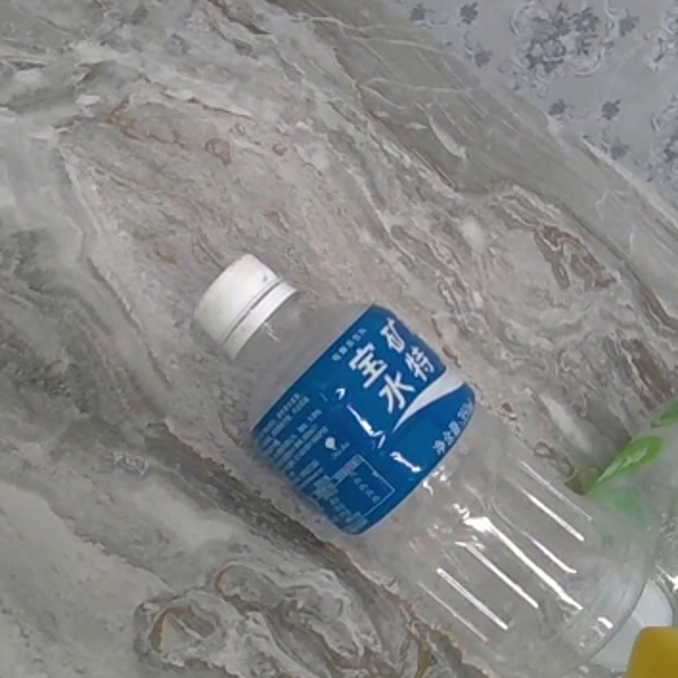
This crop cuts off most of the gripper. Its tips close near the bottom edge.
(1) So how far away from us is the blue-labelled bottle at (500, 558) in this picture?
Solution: around 22.0 cm
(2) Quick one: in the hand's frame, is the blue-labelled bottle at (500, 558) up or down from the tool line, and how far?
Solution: 6.8 cm down
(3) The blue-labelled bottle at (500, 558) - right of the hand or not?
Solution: yes
